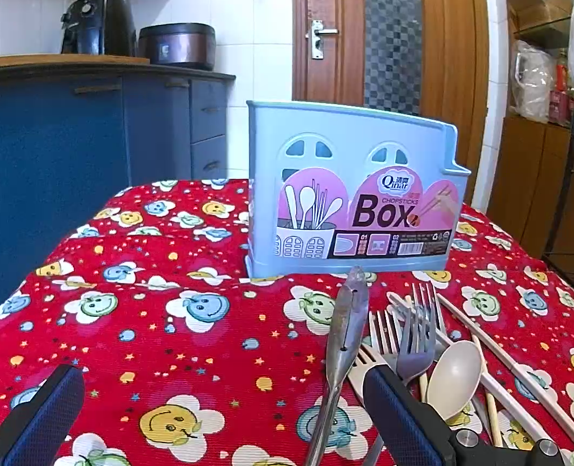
Input: How far away from the viewer does the red smiley tablecloth at (180, 365) sit? Use a full sentence.
Output: Seen from the camera, the red smiley tablecloth at (180, 365) lies at a depth of 6.5 in.
Input: If I'm looking through this camera, how far away is the metal knife at (334, 376)? Use a full sentence.
Output: The depth of the metal knife at (334, 376) is 6.3 in.
Input: Is pixel (327, 89) less than 70 in out from the lens? Yes or no?
Output: Yes.
Input: Looking at this photo, what's the depth of the cream spoon at (453, 379)? Use a full sentence.
Output: Looking through the camera, the cream spoon at (453, 379) is about 6.0 in away.
Input: Camera distance of pixel (398, 152)? Use a full sentence.
Output: Relative to the camera, pixel (398, 152) sits at a depth of 9.1 in.
Input: Is pixel (428, 329) nearer the camera than pixel (13, 254), or is it the reverse? Use a full sentence.
Output: Of pixel (428, 329) and pixel (13, 254), nearest the camera position is pixel (428, 329).
Input: From the viewpoint of this shot, is pixel (258, 166) under 4 in away? Yes or no?
Output: No.
Input: What's the z-distance of pixel (44, 458) from the camera? Use a full sentence.
Output: Pixel (44, 458) is at a depth of 2.2 in.
